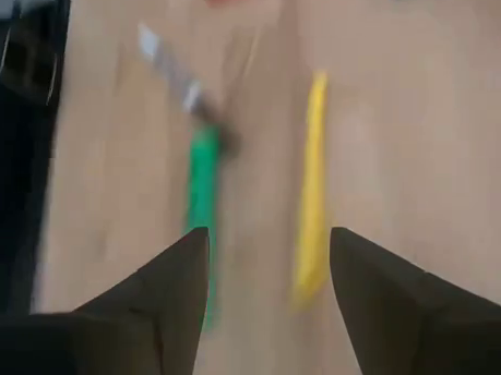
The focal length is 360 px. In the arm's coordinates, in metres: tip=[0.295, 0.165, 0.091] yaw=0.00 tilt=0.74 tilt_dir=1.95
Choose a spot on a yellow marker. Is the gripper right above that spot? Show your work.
Yellow marker: pixel (311, 251)
Spot straight below the gripper: (313, 266)
Gap right in the picture ≈ -0.001 m
Gap up in the picture ≈ 0.009 m
Picture right, in the arm's axes = (cos(yaw), sin(yaw)) = (cos(0.00), sin(0.00)) = (1.000, 0.000)
Picture up, in the arm's axes = (-sin(yaw), cos(yaw)) = (0.000, 1.000)
Move = gap right * picture right + gap up * picture up = -0.001 * (1.000, 0.000) + 0.009 * (0.000, 1.000) = (-0.001, 0.009) m
Goal = tip + move = (0.295, 0.165) + (-0.001, 0.009) = (0.294, 0.174) m
Length of the move = sqrt((-0.001)^2 + 0.009^2) = 0.009 m
Lined up (within 0.02 m)? 0.009 < 0.02, so yes
